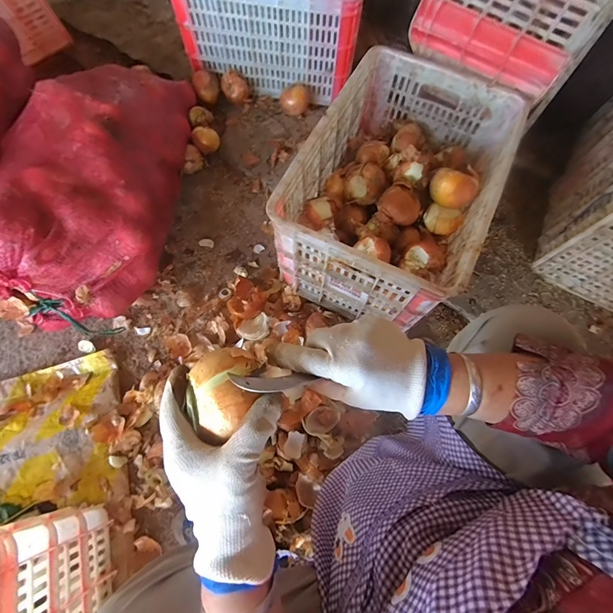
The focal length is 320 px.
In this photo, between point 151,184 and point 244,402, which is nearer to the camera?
point 244,402

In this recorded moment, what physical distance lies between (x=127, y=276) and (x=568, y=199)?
40.74 inches

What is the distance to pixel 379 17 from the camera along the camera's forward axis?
4.143ft

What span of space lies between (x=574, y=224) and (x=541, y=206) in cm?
22.1

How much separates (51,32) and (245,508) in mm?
1594

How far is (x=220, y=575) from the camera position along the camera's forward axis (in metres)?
0.22

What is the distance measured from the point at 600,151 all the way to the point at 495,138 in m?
0.23

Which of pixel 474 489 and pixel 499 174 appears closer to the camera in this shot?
pixel 474 489

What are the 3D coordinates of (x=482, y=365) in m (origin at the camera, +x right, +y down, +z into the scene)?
(0.166, 0.056, 0.301)

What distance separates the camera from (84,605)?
0.50 metres

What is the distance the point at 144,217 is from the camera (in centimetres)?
70.2

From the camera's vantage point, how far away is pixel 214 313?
78.4 centimetres

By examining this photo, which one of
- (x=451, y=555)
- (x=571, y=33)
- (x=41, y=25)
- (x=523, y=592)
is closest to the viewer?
(x=523, y=592)

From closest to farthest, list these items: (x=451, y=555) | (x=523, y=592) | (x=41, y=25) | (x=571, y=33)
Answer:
(x=523, y=592)
(x=451, y=555)
(x=571, y=33)
(x=41, y=25)

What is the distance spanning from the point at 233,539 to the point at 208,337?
0.57 metres

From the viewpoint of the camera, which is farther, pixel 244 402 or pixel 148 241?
pixel 148 241

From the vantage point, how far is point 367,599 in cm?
31.0

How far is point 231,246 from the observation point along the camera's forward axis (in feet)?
2.94

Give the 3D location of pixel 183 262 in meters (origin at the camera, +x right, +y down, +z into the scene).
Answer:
(-0.335, -0.119, 0.869)

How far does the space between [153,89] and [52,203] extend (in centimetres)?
49.1

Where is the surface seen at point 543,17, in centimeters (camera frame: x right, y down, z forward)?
(41.2, -50.2, 55.5)

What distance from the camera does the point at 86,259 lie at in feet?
2.12

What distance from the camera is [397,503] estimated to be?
0.36m
